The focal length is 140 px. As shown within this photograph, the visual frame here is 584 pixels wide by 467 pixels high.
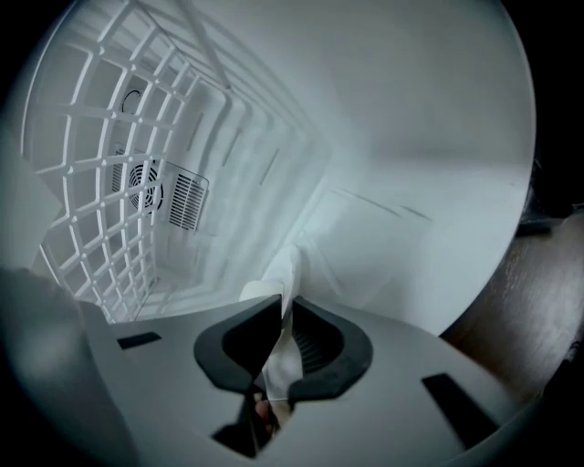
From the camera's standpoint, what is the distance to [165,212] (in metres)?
0.19

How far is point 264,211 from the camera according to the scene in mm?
218

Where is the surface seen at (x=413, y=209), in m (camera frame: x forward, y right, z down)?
(0.068, 0.075, -0.013)

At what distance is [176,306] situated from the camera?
20.2 centimetres

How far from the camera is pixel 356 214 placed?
11.2 centimetres

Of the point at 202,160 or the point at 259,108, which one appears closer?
the point at 259,108

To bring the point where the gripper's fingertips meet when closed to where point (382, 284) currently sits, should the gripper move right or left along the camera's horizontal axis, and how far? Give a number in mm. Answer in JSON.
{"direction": "right", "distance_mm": 62}

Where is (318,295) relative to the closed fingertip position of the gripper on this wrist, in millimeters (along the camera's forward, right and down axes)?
(7, 32, 5)

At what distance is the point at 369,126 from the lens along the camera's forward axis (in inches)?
3.19

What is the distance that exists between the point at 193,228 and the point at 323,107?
0.818 feet

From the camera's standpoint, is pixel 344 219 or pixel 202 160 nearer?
pixel 344 219

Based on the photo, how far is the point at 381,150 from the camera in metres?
0.09

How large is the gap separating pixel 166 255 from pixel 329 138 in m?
0.35

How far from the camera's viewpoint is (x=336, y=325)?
0.206ft

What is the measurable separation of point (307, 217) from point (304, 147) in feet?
0.34

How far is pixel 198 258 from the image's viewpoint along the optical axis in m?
0.24

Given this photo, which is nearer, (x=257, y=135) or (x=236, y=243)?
(x=257, y=135)

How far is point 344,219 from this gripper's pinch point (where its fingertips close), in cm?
8.7

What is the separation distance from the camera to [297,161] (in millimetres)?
191

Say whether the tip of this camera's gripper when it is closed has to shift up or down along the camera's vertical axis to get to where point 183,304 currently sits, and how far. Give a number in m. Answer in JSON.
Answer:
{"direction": "down", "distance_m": 0.094}

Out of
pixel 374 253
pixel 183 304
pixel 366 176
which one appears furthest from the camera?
pixel 183 304

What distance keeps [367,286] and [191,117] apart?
0.27m

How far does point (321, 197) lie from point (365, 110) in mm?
117

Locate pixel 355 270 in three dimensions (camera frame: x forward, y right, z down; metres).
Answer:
(0.092, 0.047, 0.029)

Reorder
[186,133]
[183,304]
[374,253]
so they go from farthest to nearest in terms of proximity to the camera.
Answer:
[183,304], [186,133], [374,253]

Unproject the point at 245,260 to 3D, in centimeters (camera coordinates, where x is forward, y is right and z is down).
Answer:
(25.3, -8.8, 5.7)

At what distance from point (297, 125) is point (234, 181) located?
0.12 metres
